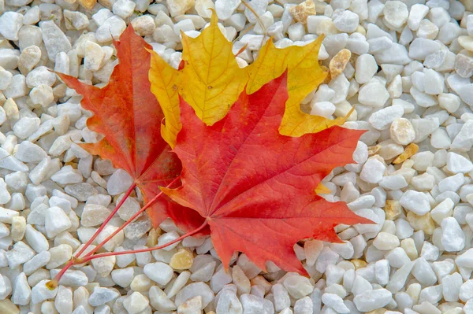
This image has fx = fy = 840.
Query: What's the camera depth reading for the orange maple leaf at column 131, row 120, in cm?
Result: 49.0 centimeters
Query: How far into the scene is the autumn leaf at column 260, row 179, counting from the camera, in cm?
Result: 46.7 centimeters
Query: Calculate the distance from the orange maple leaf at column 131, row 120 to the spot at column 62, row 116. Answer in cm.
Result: 5.3 centimeters
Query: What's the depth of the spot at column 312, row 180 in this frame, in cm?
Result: 46.2 centimeters
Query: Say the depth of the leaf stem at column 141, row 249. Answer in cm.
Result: 47.6 centimeters
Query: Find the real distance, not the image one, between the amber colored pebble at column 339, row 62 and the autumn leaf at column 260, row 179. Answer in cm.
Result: 10.5 centimeters
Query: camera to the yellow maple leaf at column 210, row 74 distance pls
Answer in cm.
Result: 47.8 centimeters
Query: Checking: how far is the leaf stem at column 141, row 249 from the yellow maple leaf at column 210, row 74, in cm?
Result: 10.7 centimeters
